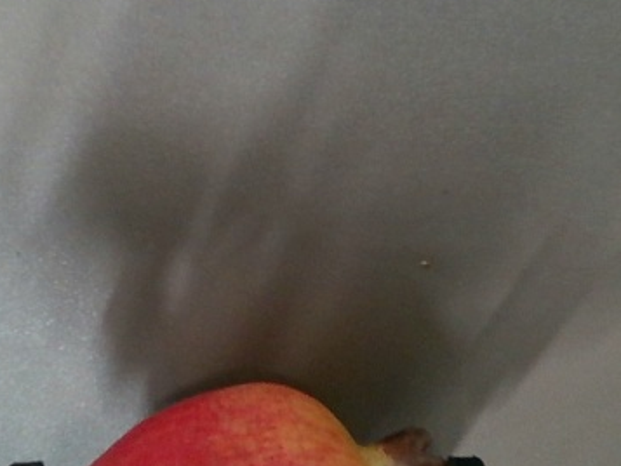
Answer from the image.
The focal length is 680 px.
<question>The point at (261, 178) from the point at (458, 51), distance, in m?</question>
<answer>about 0.049 m</answer>
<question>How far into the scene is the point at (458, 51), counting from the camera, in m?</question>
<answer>about 0.138 m</answer>
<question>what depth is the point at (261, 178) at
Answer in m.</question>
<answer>about 0.148 m</answer>
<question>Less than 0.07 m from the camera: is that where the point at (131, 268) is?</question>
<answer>no</answer>
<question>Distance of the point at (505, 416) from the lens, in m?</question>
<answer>about 0.172 m</answer>
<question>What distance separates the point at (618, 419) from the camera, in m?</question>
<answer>about 0.173 m</answer>
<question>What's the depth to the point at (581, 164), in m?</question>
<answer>about 0.147 m</answer>
